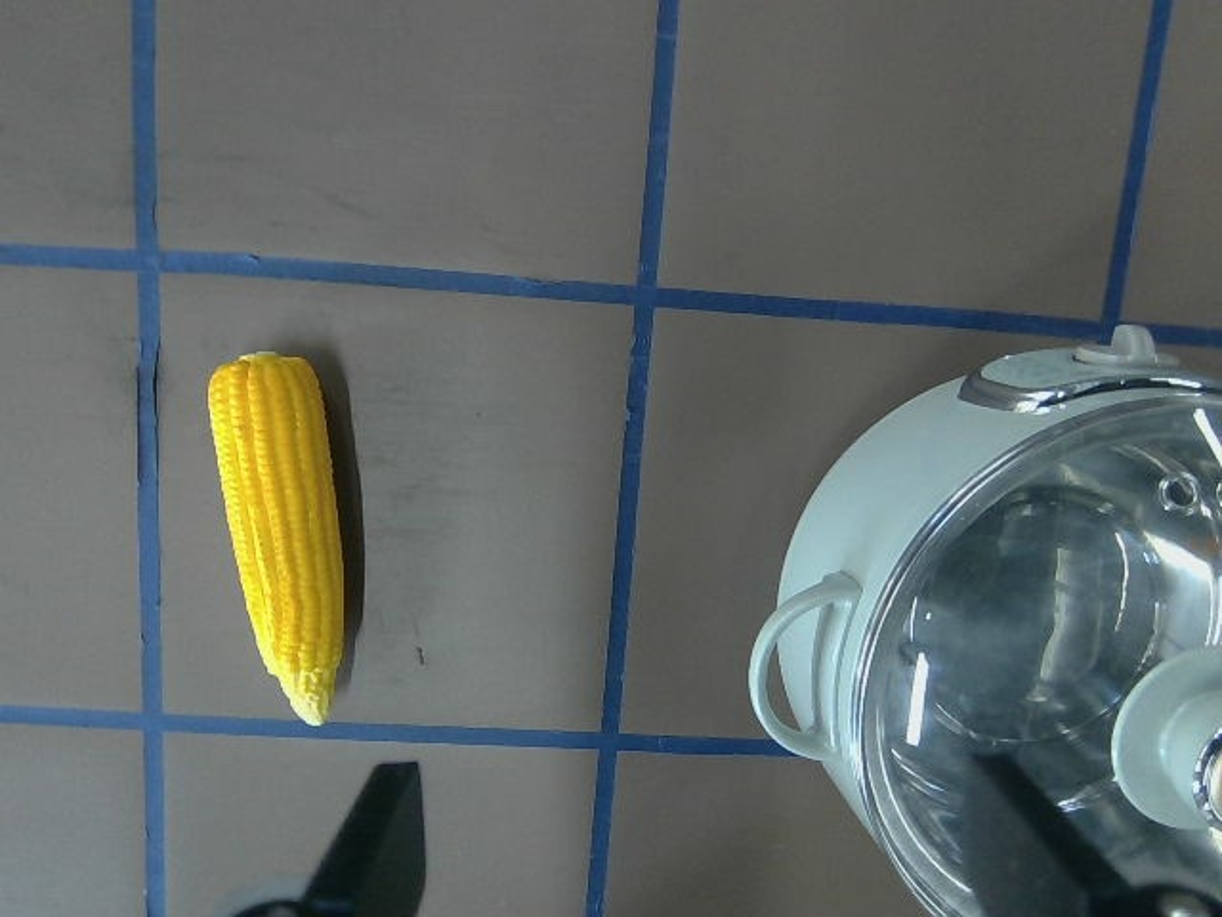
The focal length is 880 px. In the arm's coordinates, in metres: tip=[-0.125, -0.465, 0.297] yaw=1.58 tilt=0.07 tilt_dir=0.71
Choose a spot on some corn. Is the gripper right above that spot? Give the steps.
Corn: pixel (264, 400)
Spot straight below the gripper: (612, 479)
Offset right in the picture ~ -0.159 m
Offset up in the picture ~ 0.047 m
Picture right, in the arm's axes = (cos(yaw), sin(yaw)) = (cos(1.58), sin(1.58)) = (-0.009, 1.000)
Picture up, in the arm's axes = (-sin(yaw), cos(yaw)) = (-1.000, -0.009)
Move = offset right * picture right + offset up * picture up = -0.159 * (-0.009, 1.000) + 0.047 * (-1.000, -0.009) = (-0.046, -0.159) m
Target = tip + move = (-0.125, -0.465) + (-0.046, -0.159) = (-0.171, -0.624) m
Distance to move = sqrt((-0.046)**2 + (-0.159)**2) = 0.166 m
Lined up (within 0.02 m)? 0.166 >= 0.02, so no
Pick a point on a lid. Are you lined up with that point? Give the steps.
Lid: pixel (1062, 581)
Spot straight below the gripper: (612, 479)
Offset right in the picture ~ 0.219 m
Offset up in the picture ~ -0.047 m
Picture right, in the arm's axes = (cos(yaw), sin(yaw)) = (cos(1.58), sin(1.58)) = (-0.009, 1.000)
Picture up, in the arm's axes = (-sin(yaw), cos(yaw)) = (-1.000, -0.009)
Move = offset right * picture right + offset up * picture up = 0.219 * (-0.009, 1.000) + (-0.047) * (-1.000, -0.009) = (0.045, 0.219) m
Target = tip + move = (-0.125, -0.465) + (0.045, 0.219) = (-0.080, -0.246) m
Distance to move = sqrt(0.045**2 + 0.219**2) = 0.224 m
Lined up (within 0.02 m)? 0.224 >= 0.02, so no
